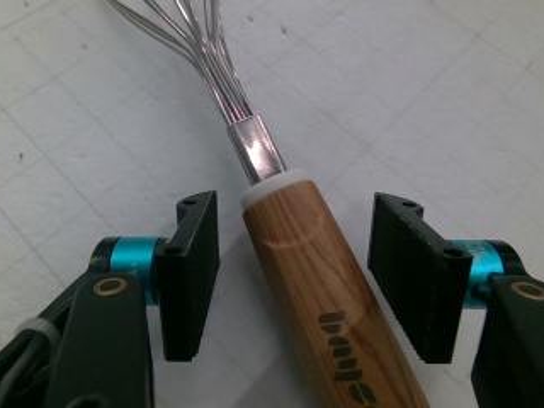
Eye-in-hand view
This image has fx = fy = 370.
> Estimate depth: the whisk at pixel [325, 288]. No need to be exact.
0.08 metres
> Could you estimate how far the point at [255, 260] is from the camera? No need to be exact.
0.11 metres
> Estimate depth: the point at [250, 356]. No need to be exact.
0.10 metres
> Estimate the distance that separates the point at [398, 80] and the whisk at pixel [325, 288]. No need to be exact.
0.10 metres
